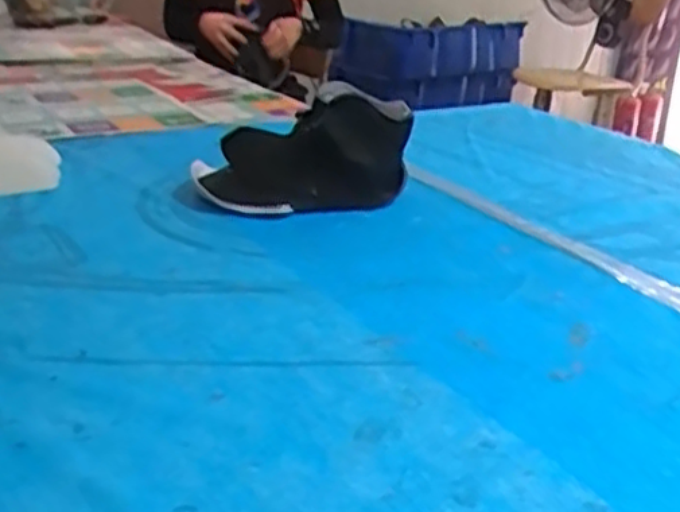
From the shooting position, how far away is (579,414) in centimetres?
61.6

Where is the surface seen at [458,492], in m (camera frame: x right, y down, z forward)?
(0.074, 0.148, 0.529)

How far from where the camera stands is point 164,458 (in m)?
0.56

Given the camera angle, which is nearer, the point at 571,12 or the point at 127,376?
the point at 127,376

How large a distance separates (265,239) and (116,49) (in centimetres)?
135.9

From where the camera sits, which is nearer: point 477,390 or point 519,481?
point 519,481

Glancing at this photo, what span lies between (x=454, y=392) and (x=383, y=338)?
102 mm

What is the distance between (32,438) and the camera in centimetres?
57.4

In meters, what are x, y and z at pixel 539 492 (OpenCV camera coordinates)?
(0.125, 0.148, 0.531)

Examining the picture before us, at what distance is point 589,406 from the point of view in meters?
0.63

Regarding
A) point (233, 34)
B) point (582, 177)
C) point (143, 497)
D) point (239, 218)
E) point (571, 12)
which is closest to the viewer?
point (143, 497)

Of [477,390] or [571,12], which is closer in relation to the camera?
[477,390]

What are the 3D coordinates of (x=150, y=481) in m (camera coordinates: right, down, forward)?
(-0.120, 0.142, 0.534)

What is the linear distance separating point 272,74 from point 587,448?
1880 mm

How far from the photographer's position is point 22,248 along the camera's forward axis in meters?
0.94

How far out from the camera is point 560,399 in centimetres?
63.6

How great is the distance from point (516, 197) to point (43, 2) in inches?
75.93

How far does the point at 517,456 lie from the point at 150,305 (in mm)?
380

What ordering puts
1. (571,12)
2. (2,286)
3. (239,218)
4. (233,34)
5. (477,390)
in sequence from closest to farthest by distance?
(477,390), (2,286), (239,218), (233,34), (571,12)

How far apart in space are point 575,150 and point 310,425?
864 millimetres

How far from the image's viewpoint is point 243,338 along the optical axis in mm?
722

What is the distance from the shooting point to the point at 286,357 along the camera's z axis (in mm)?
694

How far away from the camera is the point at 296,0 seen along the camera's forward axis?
2.29 meters
